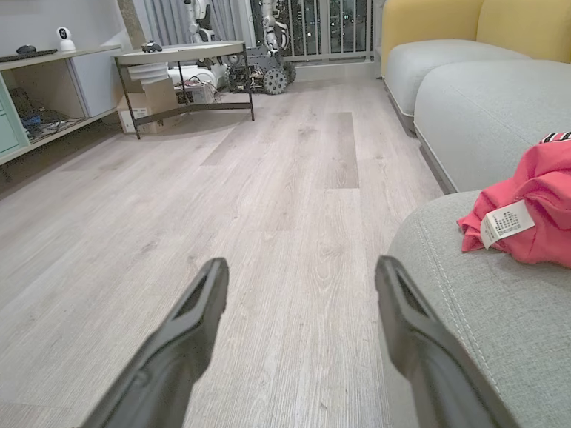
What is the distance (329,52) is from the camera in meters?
3.824

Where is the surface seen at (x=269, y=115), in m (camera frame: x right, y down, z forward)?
(-0.108, -0.677, 2.565)

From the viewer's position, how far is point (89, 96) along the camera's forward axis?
2123 mm

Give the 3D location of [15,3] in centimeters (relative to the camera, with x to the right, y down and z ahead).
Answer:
(-149.3, -116.9, 205.6)

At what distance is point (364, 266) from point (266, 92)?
266.5cm

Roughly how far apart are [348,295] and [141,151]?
5.321ft

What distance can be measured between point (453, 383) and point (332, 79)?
3776 mm

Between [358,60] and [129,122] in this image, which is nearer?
[129,122]

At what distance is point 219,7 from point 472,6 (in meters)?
2.230

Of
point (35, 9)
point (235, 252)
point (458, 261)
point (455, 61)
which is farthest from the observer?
point (35, 9)

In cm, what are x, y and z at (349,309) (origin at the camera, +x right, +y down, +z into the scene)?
(14.6, 21.7, 83.6)

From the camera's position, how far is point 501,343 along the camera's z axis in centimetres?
29.5

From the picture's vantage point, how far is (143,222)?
131.8 centimetres

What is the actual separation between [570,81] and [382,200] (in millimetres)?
638

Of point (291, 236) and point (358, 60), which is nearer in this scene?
point (291, 236)

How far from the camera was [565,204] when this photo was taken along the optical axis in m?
0.296

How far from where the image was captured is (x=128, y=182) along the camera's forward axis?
1672 millimetres

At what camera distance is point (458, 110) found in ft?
3.563

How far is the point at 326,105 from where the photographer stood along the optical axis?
2661mm

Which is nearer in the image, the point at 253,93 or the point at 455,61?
the point at 455,61

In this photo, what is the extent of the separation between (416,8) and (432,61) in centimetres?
110.6

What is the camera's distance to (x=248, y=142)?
2052mm

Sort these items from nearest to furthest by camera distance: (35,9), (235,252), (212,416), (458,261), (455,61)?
1. (458,261)
2. (212,416)
3. (235,252)
4. (455,61)
5. (35,9)
